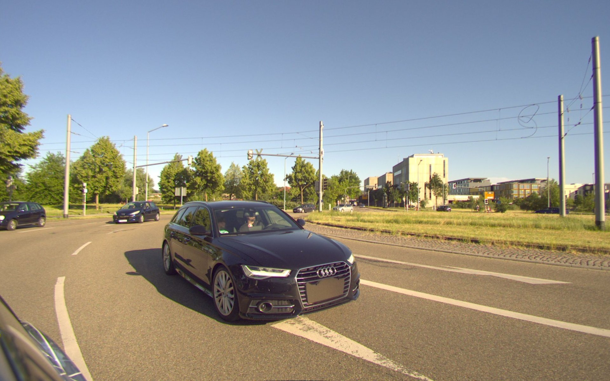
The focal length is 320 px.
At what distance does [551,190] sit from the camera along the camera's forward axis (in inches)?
2529

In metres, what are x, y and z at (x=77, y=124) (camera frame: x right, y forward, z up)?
(-19.56, 27.79, 5.53)

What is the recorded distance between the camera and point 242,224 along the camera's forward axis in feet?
19.9

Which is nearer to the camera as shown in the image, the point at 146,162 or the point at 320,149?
the point at 320,149

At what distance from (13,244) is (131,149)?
26404 millimetres

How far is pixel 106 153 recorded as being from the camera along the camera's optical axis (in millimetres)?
41631

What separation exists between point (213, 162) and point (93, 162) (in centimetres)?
1504

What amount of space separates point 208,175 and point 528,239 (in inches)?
1636

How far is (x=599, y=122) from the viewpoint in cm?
1421

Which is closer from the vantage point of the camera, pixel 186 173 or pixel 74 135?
pixel 74 135

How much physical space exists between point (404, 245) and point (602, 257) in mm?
4500

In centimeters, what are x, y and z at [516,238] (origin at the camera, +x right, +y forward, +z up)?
(649, 952, -144)

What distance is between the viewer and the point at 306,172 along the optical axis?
6027 cm

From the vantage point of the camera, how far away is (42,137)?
23.4m

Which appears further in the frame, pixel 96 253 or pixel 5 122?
pixel 5 122

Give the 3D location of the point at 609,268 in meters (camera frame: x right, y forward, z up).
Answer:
(6.32, 6.49, -1.57)

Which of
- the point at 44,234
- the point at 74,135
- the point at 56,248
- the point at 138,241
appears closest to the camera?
the point at 56,248

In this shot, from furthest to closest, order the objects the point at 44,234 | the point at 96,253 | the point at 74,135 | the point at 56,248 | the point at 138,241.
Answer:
the point at 74,135 > the point at 44,234 > the point at 138,241 > the point at 56,248 > the point at 96,253

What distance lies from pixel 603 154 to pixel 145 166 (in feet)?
120

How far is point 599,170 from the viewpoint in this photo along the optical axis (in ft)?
46.3

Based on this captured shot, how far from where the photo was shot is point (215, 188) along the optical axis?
50227mm

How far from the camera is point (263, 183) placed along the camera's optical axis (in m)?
53.2

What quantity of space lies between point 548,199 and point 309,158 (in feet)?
199
